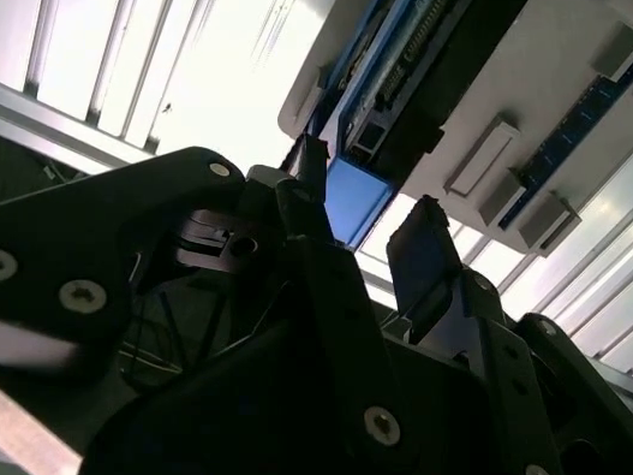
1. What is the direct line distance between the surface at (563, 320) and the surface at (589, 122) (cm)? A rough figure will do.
About 19 cm apart.
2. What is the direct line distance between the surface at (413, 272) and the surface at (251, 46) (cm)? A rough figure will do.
About 20 cm apart.
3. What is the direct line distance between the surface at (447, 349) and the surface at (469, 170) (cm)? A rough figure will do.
About 22 cm apart.
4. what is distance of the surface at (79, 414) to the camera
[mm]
Close to 62 mm.
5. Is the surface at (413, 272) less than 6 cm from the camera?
No
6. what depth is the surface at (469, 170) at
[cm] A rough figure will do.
Roughly 30 cm from the viewpoint.
